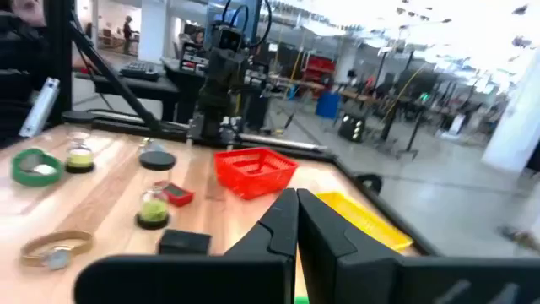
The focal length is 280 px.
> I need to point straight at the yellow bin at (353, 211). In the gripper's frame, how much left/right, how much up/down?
Right 0.127 m; down 0.195 m.
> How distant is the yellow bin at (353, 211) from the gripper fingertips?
0.379 m.
